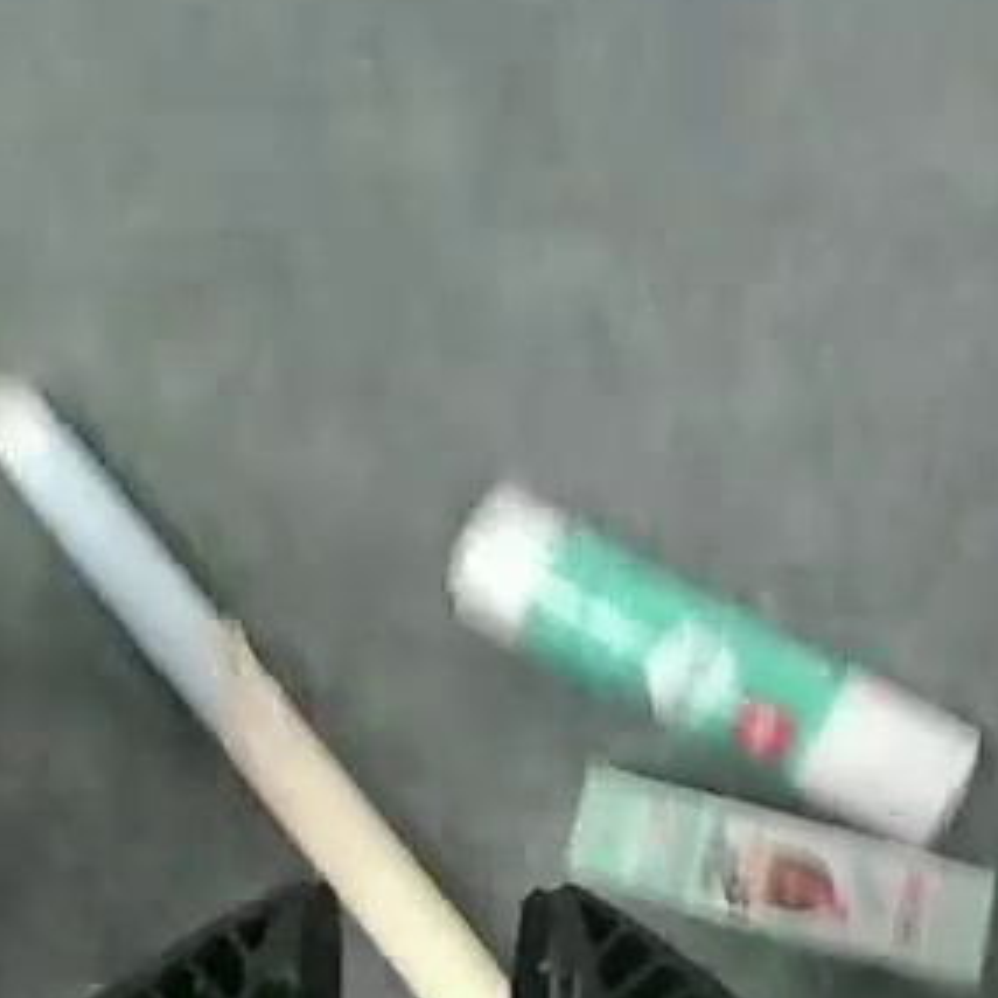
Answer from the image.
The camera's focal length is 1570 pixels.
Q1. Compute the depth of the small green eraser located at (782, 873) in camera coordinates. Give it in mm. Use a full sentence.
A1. The camera sees the small green eraser located at (782, 873) at a depth of 225mm.

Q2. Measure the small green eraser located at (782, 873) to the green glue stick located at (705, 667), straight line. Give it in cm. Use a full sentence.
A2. The distance of the small green eraser located at (782, 873) from the green glue stick located at (705, 667) is about 3cm.

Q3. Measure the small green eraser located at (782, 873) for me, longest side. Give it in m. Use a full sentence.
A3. Judging from the image, the small green eraser located at (782, 873) is about 0.06m long.

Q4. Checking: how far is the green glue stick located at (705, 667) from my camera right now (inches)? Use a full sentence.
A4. Measured from the camera, the green glue stick located at (705, 667) is 9in away.

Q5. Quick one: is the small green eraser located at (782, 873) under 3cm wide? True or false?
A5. true

